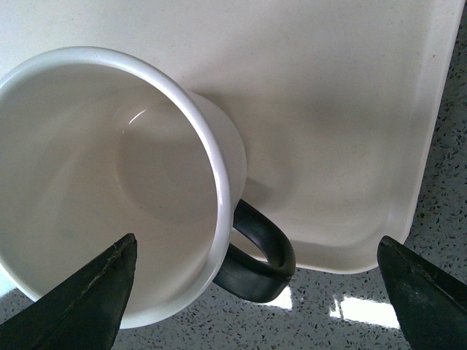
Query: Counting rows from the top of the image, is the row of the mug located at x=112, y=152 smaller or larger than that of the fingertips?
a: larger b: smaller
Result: b
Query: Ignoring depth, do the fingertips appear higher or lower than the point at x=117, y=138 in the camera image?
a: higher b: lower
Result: b
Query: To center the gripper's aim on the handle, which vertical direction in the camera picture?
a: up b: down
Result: b
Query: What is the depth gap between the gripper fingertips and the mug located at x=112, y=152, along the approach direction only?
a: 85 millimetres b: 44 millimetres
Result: a
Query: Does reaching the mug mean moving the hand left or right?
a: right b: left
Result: b
